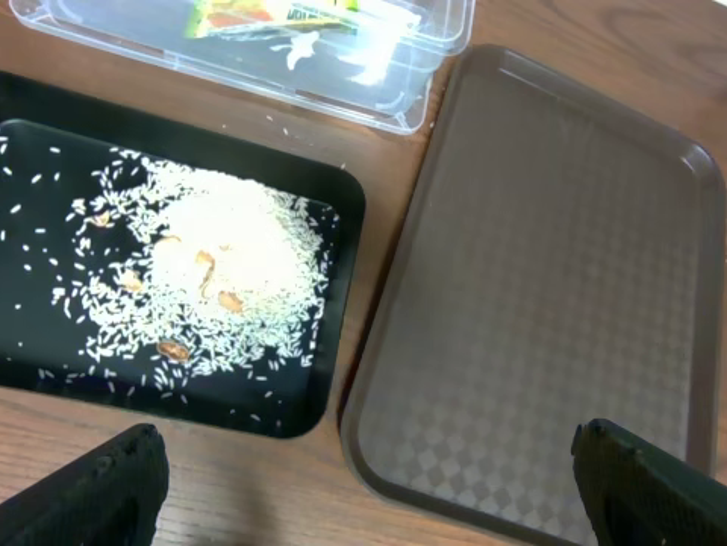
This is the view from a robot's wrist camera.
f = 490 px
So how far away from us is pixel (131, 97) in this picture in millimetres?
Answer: ~371 millimetres
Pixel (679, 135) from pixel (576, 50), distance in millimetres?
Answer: ~135 millimetres
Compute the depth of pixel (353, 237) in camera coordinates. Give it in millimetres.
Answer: ~352 millimetres
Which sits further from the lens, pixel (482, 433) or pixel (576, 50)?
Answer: pixel (576, 50)
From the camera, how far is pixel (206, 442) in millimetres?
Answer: ~314 millimetres
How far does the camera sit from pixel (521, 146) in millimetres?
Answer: ~448 millimetres
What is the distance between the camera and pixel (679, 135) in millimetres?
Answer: ~491 millimetres
